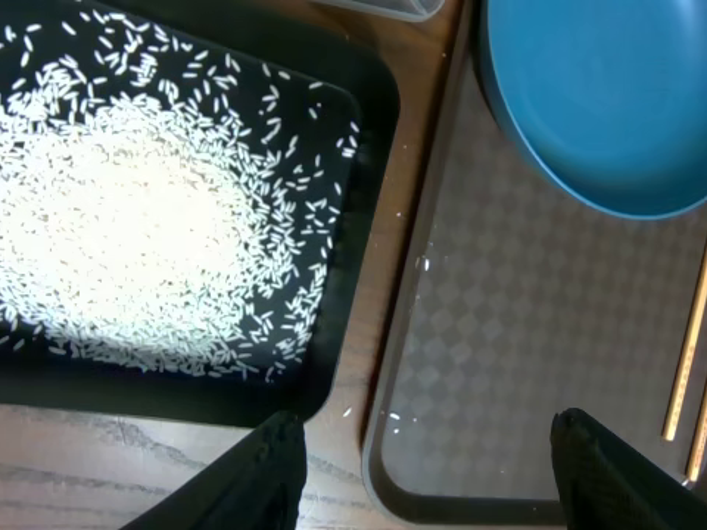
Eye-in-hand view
<question>How far must the end effector travel sideways and vertically to aim directly at the blue plate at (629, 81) in centimeters? Round it. Write numbers in words.</question>
<answer>right fourteen centimetres and up four centimetres</answer>
<question>Tell me whether the jaws would still fall short of the blue plate once pushed 10 centimetres along their axis.</question>
<answer>yes</answer>
<question>Lateral offset direction of the black tray at (27, 377) relative to the TCP: left or right?</question>
<answer>left</answer>
<question>Estimate how far the brown tray at (544, 304) sits to the left or right of the gripper tips. [centimeters] Round it. Write numbers in words.</question>
<answer>right eight centimetres</answer>
<question>Quick check: fingertips to the brown tray at (544, 304), along the approach axis, how far in centimeters? Round it. Write numbers in words.</question>
<answer>twenty centimetres</answer>
